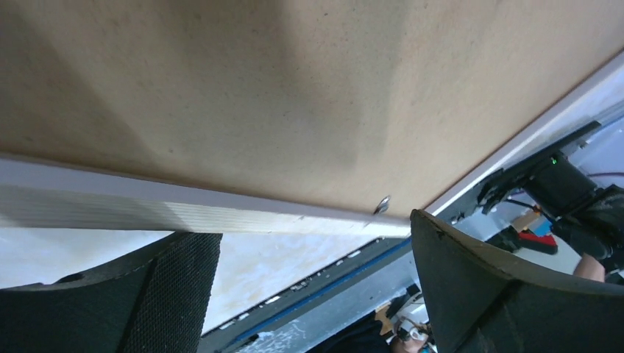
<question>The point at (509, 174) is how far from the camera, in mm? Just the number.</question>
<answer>385</answer>
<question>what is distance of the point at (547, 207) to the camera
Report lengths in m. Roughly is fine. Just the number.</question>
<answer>0.39</answer>
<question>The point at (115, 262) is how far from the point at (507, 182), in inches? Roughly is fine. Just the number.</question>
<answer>17</answer>
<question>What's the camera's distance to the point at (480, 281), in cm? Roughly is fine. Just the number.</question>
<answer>9</answer>
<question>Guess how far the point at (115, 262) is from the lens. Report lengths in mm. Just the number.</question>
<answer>82</answer>
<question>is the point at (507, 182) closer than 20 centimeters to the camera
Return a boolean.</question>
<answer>false</answer>
